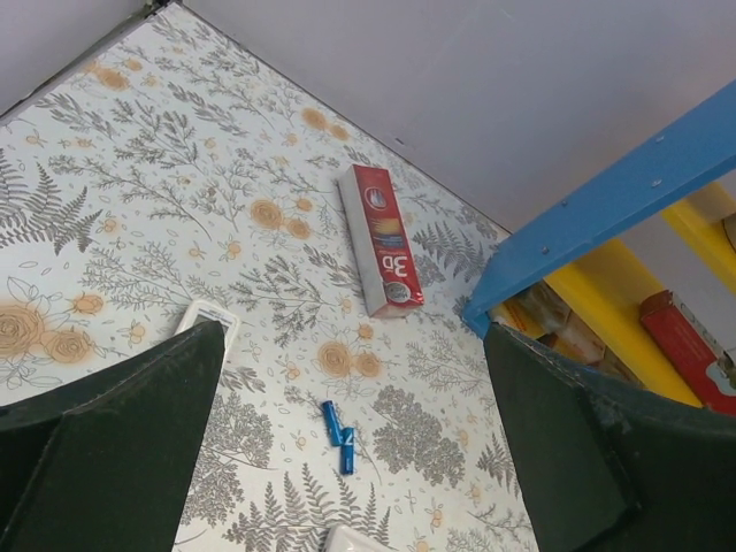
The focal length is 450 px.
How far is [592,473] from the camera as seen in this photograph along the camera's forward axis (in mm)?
83

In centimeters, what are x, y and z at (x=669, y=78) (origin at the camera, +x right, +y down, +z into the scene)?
(38.4, -24.9, 55.1)

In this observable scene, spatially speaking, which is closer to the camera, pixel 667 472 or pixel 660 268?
pixel 667 472

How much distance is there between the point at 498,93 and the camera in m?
0.620

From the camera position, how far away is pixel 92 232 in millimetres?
404

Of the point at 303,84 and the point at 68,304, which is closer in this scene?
the point at 68,304

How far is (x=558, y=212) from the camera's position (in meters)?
0.553

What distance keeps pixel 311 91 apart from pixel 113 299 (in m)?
0.449

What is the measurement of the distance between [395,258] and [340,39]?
32.5 centimetres

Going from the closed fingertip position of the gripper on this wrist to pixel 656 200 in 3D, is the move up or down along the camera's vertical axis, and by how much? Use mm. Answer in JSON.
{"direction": "up", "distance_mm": 90}

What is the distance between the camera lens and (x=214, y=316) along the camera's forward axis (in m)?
0.405

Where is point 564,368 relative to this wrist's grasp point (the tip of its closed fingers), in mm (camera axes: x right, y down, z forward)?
(48, 2, -48)

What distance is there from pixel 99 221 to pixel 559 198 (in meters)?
0.640

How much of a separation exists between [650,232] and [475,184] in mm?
281

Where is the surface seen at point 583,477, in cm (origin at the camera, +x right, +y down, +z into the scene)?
(4.4, 3.8, 8.7)

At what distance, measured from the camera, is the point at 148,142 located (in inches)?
18.86

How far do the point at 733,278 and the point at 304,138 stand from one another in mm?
500

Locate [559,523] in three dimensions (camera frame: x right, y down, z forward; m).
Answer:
(0.044, 0.053, 0.097)

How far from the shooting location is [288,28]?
626 mm

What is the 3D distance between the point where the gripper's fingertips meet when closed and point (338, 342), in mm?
342

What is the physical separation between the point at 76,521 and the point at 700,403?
66.9 cm

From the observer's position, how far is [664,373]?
0.530 m

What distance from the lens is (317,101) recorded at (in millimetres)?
691

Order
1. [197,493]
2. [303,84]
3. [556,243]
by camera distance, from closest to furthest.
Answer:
[197,493] < [556,243] < [303,84]

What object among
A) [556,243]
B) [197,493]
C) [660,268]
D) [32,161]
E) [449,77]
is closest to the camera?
[197,493]

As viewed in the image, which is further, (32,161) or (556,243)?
(556,243)

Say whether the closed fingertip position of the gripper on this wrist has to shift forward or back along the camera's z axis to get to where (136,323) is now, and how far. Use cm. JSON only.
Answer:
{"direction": "forward", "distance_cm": 23.8}
